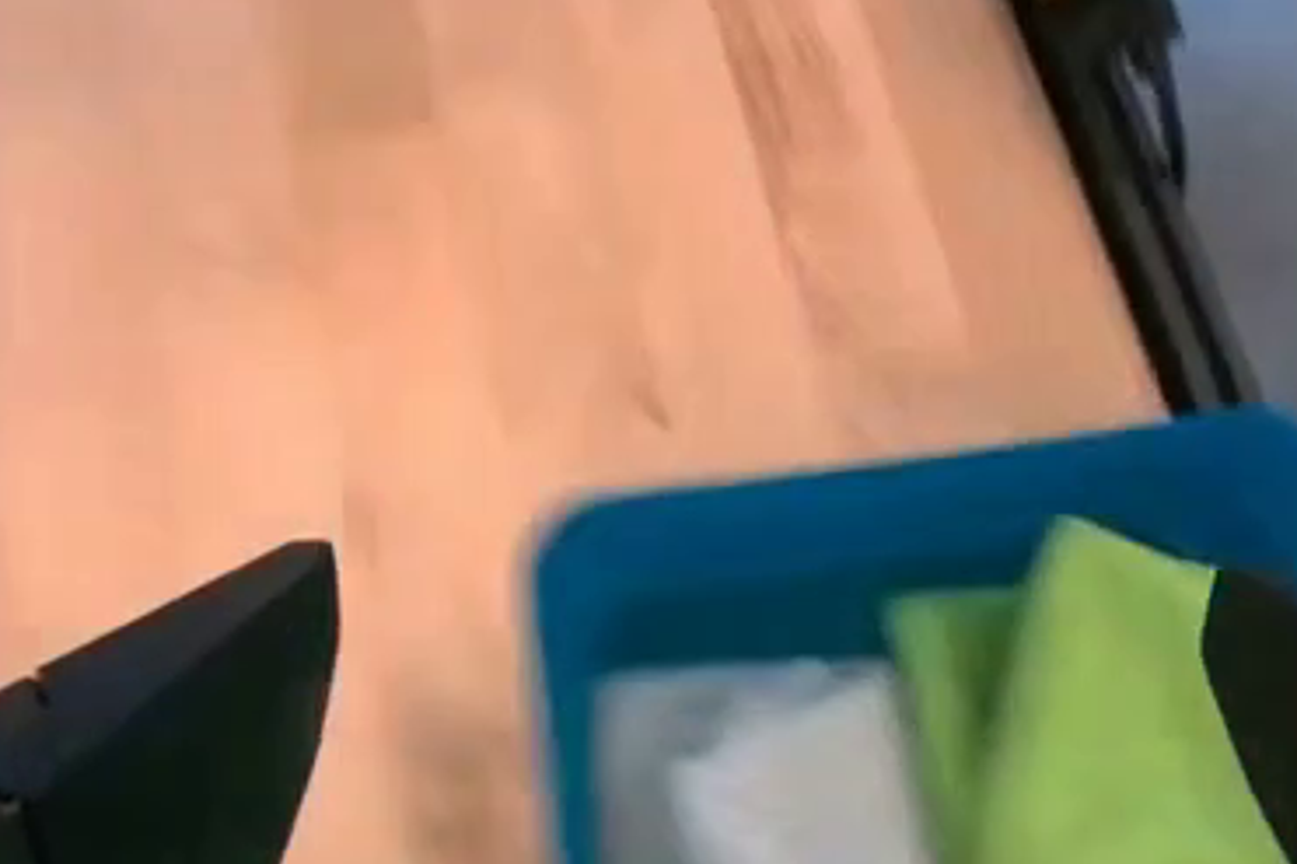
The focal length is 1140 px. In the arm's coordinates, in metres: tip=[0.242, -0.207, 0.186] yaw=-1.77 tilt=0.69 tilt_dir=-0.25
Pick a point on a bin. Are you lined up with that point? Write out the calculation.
Bin: at (889, 498)
Where the gripper would land if lowered vertically: (711, 741)
Offset right in the picture: about 0.048 m
Offset up in the picture: about 0.063 m
Picture right, in the arm's axes = (cos(yaw), sin(yaw)) = (cos(-1.77), sin(-1.77)) = (-0.198, -0.980)
Picture up, in the arm's axes = (-sin(yaw), cos(yaw)) = (0.980, -0.198)
Move = offset right * picture right + offset up * picture up = 0.048 * (-0.198, -0.980) + 0.063 * (0.980, -0.198) = (0.052, -0.060) m
New position = tip + move = (0.242, -0.207) + (0.052, -0.060) = (0.294, -0.267) m
Length of the move = sqrt(0.052^2 + (-0.060)^2) = 0.079 m
Lined up (within 0.02 m)? 0.079 >= 0.02, so no
